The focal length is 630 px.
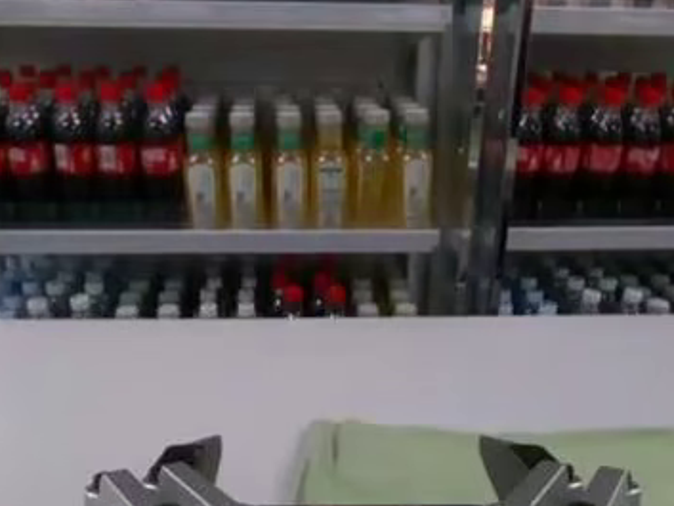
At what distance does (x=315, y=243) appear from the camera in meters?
1.060

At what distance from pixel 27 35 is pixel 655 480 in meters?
1.327

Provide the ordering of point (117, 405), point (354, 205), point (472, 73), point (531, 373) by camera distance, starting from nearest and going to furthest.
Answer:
point (117, 405)
point (531, 373)
point (472, 73)
point (354, 205)

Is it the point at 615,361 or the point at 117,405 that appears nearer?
the point at 117,405

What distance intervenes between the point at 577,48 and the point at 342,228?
679 millimetres

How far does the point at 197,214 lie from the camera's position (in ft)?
3.454

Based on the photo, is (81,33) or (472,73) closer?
(472,73)

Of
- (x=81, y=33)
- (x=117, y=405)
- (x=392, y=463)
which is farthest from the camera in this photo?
(x=81, y=33)

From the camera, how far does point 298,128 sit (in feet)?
3.424

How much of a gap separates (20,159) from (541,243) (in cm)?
87.0

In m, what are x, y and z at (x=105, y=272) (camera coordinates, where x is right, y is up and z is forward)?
(-0.457, -0.038, 1.226)

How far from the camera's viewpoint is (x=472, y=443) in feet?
1.275

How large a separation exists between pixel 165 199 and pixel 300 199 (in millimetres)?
225

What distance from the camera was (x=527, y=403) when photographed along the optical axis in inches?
17.32

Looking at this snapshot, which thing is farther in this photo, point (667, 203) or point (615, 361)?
point (667, 203)

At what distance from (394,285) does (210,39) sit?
2.012ft

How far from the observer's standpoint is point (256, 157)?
1.049 metres

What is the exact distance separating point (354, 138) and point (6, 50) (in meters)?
0.746

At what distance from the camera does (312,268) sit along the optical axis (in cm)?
123.7

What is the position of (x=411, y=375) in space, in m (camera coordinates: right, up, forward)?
(0.055, -0.092, 0.471)

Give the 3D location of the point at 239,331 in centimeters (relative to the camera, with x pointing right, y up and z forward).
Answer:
(-8.3, -6.6, 52.9)

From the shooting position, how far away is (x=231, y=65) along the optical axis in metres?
1.311

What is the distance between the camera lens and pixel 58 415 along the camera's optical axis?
15.87 inches
